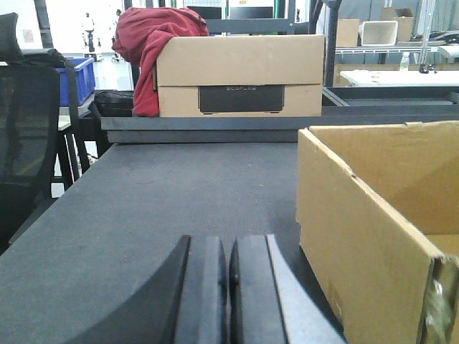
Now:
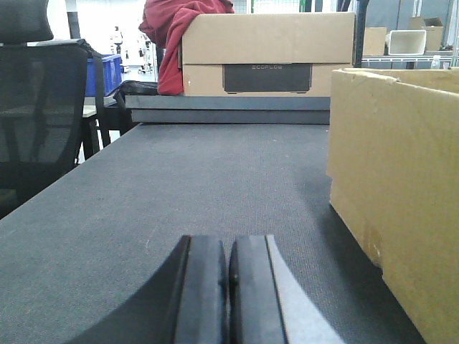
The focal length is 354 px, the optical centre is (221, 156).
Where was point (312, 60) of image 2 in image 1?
[284, 82]
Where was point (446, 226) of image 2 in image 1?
[390, 324]
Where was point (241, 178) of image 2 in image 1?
[217, 215]
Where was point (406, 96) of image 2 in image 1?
[359, 196]
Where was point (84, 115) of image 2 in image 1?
[59, 128]
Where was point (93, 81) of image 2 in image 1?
[67, 92]
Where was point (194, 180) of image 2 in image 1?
[172, 218]
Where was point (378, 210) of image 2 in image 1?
[339, 277]
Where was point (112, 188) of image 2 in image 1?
[93, 231]
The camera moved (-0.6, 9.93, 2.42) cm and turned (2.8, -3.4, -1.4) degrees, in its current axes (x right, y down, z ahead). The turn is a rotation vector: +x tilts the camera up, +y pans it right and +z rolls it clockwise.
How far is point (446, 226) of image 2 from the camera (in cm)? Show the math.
Match in image 1: (390, 324)
Lens distortion: small
With the camera's turn undone = (390, 324) rotated by (-2.8, 3.4, 1.4) degrees = (417, 356)
Disparity in y = 356 - 226 = 130 px
Pixels from centre = 356 - 156 = 200 px
Depth = (focal length * move down - pixels from centre * move ahead) / disparity = (354 * 9.93 - 200 * 2.42) / 130 = (3515.22 - 484) / 130 = 3031.22 / 130 = 23.3 cm
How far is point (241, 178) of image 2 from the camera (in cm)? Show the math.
Match in image 1: (217, 215)
Lens distortion: small
With the camera's turn undone = (217, 215) rotated by (-2.8, 3.4, 1.4) degrees = (236, 233)
Disparity in y = 233 - 178 = 55 px
Pixels from centre = 233 - 156 = 77 px
Depth = (focal length * move down - pixels from centre * move ahead) / disparity = (354 * 9.93 - 77 * 2.42) / 55 = (3515.22 - 186.34) / 55 = 3328.88 / 55 = 60.5 cm
